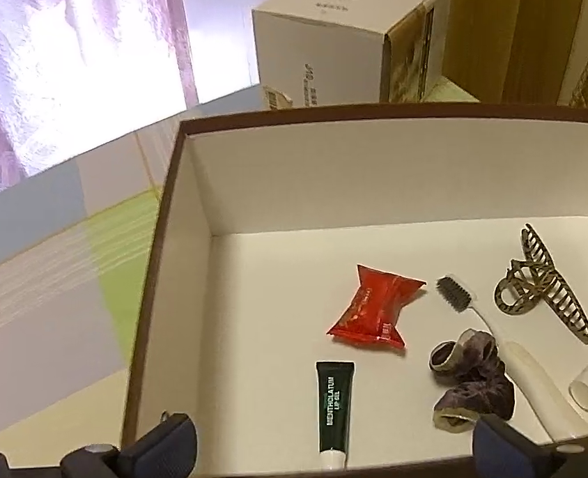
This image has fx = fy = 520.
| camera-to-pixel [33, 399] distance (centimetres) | 34 |
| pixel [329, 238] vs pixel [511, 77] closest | pixel [329, 238] |
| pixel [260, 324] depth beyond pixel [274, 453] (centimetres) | 7 |
